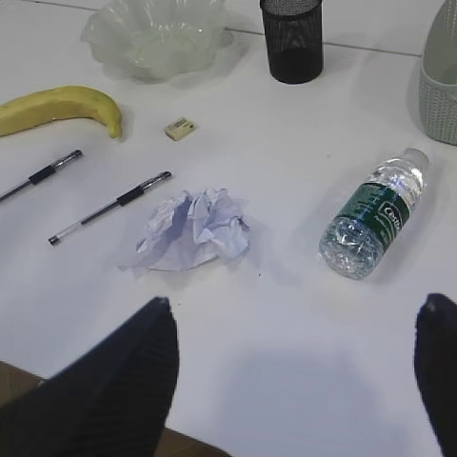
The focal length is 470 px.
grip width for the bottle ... 59 millimeters
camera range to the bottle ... 440 millimeters
